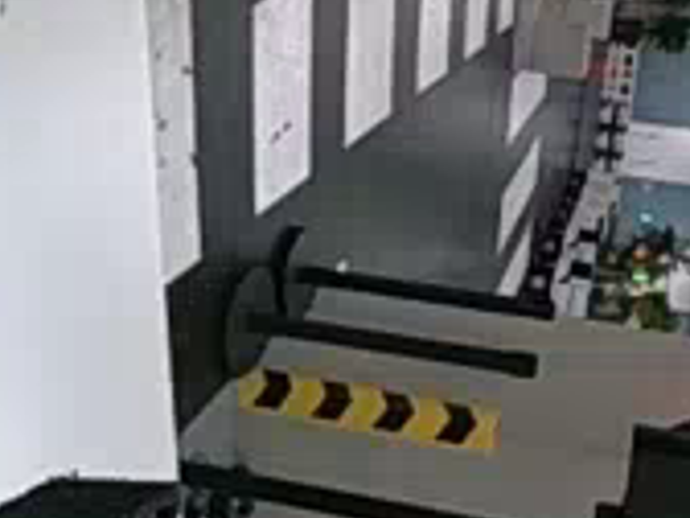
By my estimate, point column 310, row 236 is 3.18 m from the camera.
The real-world distance between point column 400, row 125 and point column 490, row 67 is approximately 2.02 m.
In this image, the depth of point column 227, row 224 is roughly 2.60 m.
Out of point column 108, row 199 and point column 158, row 376, closest to the camera is point column 108, row 199.
The nearer to the camera, of point column 490, row 67 and point column 400, row 125, is point column 400, row 125.
